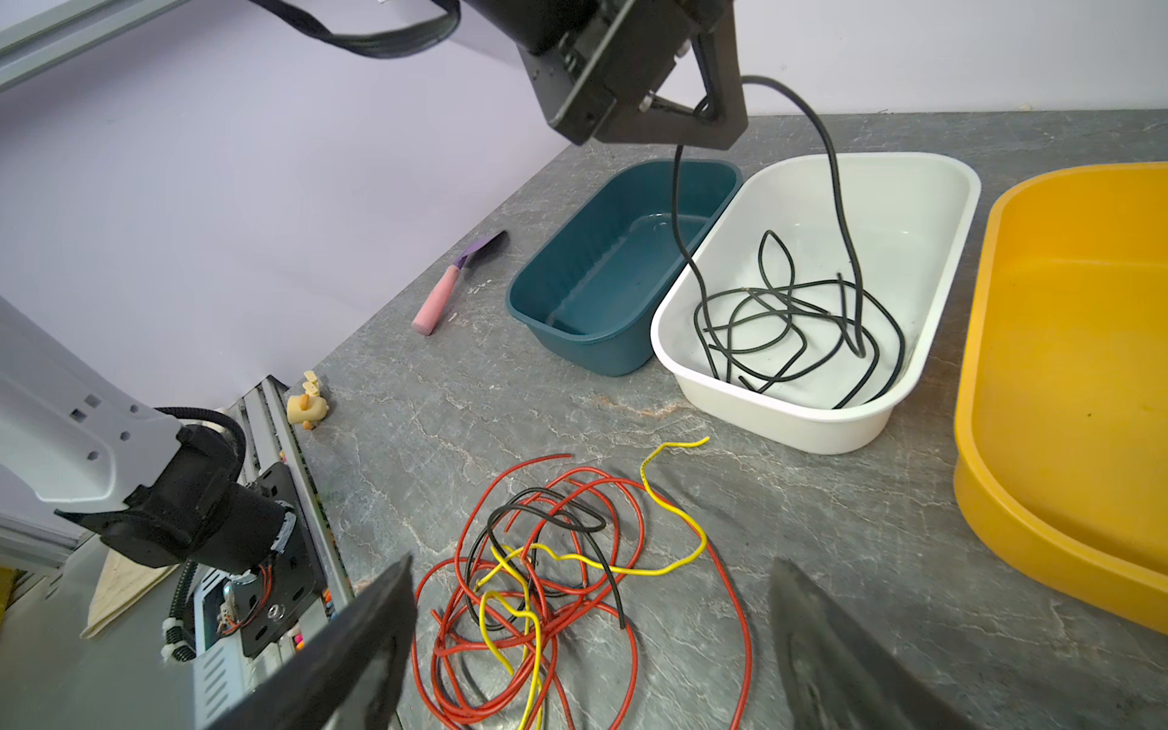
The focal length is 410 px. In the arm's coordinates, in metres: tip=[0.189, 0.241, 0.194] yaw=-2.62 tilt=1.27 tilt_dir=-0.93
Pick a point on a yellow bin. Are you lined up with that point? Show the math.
Yellow bin: pixel (1060, 480)
Spot straight below the gripper: (713, 693)
Offset right in the picture: about 0.198 m
Offset up in the picture: about 0.072 m
Picture right, in the arm's axes = (cos(yaw), sin(yaw)) = (cos(-2.62), sin(-2.62)) = (-0.867, -0.498)
Picture up, in the arm's axes = (-sin(yaw), cos(yaw)) = (0.498, -0.867)
Move = offset right * picture right + offset up * picture up = 0.198 * (-0.867, -0.498) + 0.072 * (0.498, -0.867) = (-0.136, -0.161) m
Target = tip + move = (0.189, 0.241) + (-0.136, -0.161) = (0.053, 0.080) m
Distance to move = sqrt((-0.136)^2 + (-0.161)^2) = 0.211 m
Lined up (within 0.02 m)? 0.211 >= 0.02, so no
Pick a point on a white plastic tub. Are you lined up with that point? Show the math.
White plastic tub: pixel (910, 193)
Spot straight below the gripper: (713, 693)
Offset right in the picture: about 0.226 m
Offset up in the picture: about 0.282 m
Picture right, in the arm's axes = (cos(yaw), sin(yaw)) = (cos(-2.62), sin(-2.62)) = (-0.867, -0.498)
Picture up, in the arm's axes = (-sin(yaw), cos(yaw)) = (0.498, -0.867)
Move = offset right * picture right + offset up * picture up = 0.226 * (-0.867, -0.498) + 0.282 * (0.498, -0.867) = (-0.056, -0.357) m
Target = tip + move = (0.189, 0.241) + (-0.056, -0.357) = (0.133, -0.116) m
Distance to move = sqrt((-0.056)^2 + (-0.357)^2) = 0.361 m
Lined up (within 0.02 m)? 0.361 >= 0.02, so no
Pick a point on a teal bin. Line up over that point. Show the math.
Teal bin: pixel (590, 287)
Spot straight below the gripper: (713, 693)
Offset right in the picture: about -0.060 m
Offset up in the picture: about 0.348 m
Picture right, in the arm's axes = (cos(yaw), sin(yaw)) = (cos(-2.62), sin(-2.62)) = (-0.867, -0.498)
Picture up, in the arm's axes = (-sin(yaw), cos(yaw)) = (0.498, -0.867)
Move = offset right * picture right + offset up * picture up = -0.060 * (-0.867, -0.498) + 0.348 * (0.498, -0.867) = (0.225, -0.272) m
Target = tip + move = (0.189, 0.241) + (0.225, -0.272) = (0.414, -0.031) m
Distance to move = sqrt(0.225^2 + (-0.272)^2) = 0.353 m
Lined up to begin with (within 0.02 m)? 0.353 >= 0.02, so no
